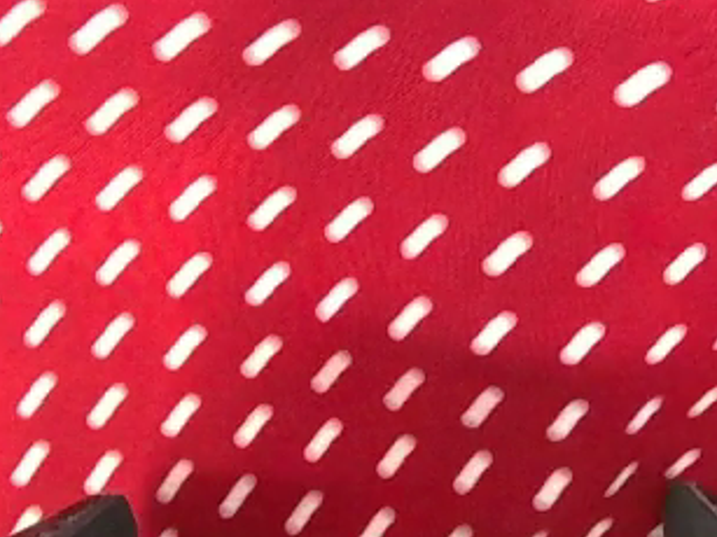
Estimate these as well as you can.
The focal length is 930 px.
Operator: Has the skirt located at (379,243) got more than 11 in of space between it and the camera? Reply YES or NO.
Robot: NO
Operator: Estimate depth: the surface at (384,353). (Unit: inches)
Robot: 5.5
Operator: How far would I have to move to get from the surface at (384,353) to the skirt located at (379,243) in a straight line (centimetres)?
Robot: 1.6
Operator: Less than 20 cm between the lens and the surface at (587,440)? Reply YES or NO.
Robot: YES
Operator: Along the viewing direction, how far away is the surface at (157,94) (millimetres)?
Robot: 138
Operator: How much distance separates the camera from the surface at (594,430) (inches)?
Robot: 5.4
